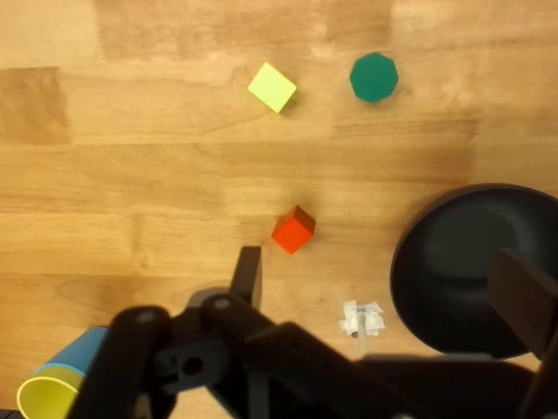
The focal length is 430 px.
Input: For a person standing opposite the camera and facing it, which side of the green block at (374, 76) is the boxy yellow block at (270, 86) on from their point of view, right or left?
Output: right
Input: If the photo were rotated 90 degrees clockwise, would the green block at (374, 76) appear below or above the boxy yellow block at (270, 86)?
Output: below
